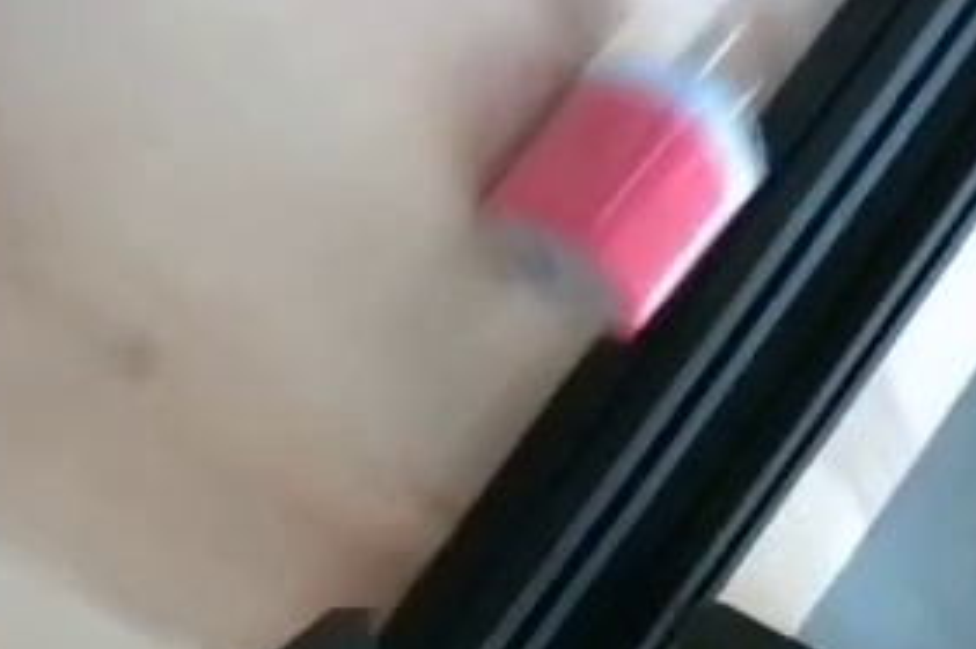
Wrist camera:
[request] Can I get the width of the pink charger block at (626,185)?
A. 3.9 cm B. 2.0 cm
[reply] A
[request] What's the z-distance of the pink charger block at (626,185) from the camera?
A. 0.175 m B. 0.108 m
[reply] A
